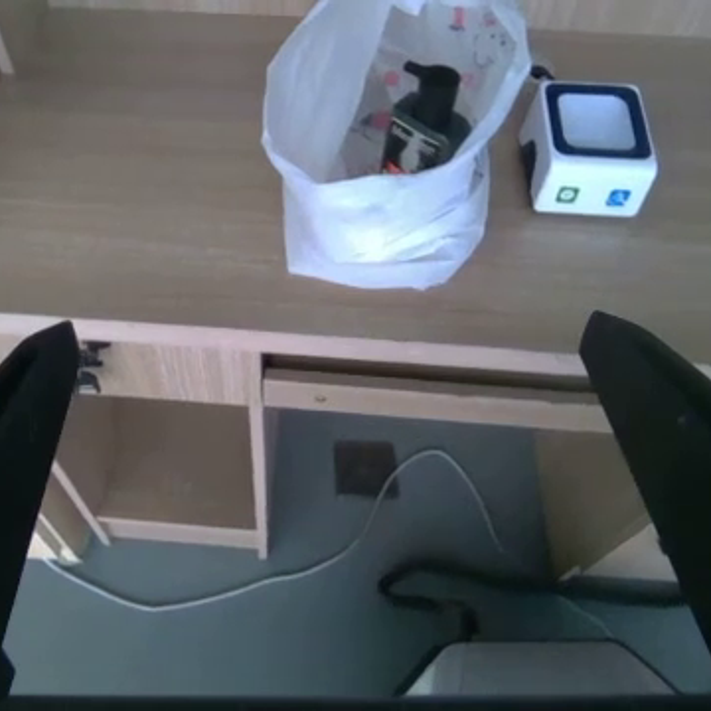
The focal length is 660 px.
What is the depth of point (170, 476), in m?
1.06
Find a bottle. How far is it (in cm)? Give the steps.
Position in the image: (431, 129)
Endpoints: (394, 114), (467, 132)
Apparent span = √((467 − 394)² + (132 − 114)²) = 75 px
Actual span ≈ 5.7 cm
Depth = focal length × actual span / apparent span = 660 × 5.7 / 75 = 50.2 cm
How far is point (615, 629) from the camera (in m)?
1.04
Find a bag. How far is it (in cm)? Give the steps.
Position in the image: (382, 230)
Endpoints: (263, 144), (486, 144)
Apparent span = 486 − 263 = 223 px
Actual span ≈ 16.5 cm
Depth = focal length × actual span / apparent span = 660 × 16.5 / 223 = 48.8 cm
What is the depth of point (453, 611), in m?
1.04
